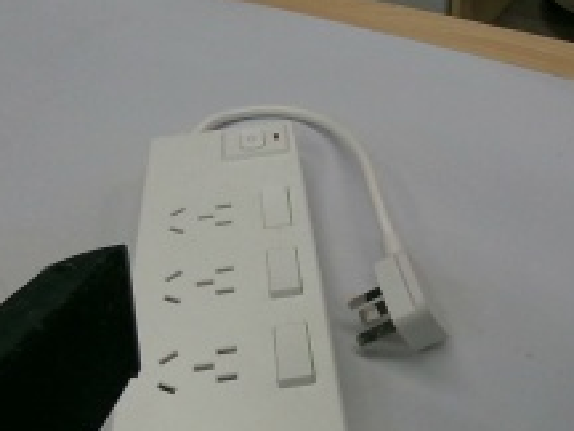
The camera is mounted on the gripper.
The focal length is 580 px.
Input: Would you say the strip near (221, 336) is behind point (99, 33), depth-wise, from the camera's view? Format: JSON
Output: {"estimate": false}
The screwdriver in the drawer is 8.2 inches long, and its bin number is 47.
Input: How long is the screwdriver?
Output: 8.2 inches.
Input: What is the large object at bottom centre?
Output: A power strip.
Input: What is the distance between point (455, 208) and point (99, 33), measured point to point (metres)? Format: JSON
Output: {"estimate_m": 0.366}
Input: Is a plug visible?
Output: Yes, a plug is visible.
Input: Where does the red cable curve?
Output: The cable is white, not red.
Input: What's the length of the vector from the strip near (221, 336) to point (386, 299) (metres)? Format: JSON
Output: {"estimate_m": 0.069}
